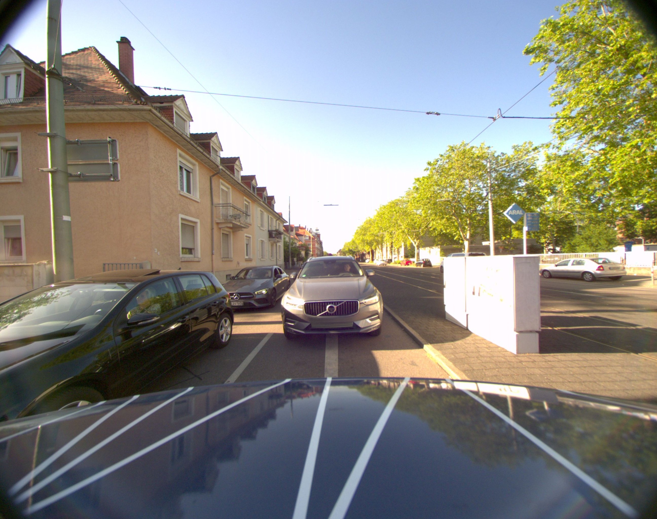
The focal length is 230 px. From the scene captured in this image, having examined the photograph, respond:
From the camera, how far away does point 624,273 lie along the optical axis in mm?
13116

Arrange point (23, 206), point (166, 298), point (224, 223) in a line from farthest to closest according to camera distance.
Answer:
point (224, 223) > point (23, 206) > point (166, 298)

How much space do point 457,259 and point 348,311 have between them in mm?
19181

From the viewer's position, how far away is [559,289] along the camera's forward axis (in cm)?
1028

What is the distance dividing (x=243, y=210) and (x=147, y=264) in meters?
10.8

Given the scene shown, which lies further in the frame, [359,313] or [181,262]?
[181,262]

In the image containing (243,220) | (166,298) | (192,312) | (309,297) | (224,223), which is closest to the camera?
(166,298)

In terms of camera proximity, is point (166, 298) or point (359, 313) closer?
point (166, 298)

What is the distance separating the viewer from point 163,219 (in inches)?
395

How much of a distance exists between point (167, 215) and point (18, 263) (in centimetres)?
588

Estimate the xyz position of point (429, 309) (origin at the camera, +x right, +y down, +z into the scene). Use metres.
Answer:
(2.96, 1.41, 6.88)

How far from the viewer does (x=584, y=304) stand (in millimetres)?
6897

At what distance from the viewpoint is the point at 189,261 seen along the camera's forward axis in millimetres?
11640

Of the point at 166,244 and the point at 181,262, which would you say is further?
the point at 181,262

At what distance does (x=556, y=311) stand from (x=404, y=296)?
4.39 metres

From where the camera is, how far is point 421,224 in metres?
40.4

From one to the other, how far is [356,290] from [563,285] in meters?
14.3

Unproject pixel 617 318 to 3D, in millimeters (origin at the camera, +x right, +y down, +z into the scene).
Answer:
(6743, 1321, 5406)

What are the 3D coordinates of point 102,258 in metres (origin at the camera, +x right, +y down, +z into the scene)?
(-9.08, -0.16, 9.23)

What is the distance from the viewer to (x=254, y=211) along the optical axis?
72.0 feet

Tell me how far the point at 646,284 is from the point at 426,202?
61.6ft

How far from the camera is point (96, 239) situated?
923 cm

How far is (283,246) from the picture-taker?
114ft
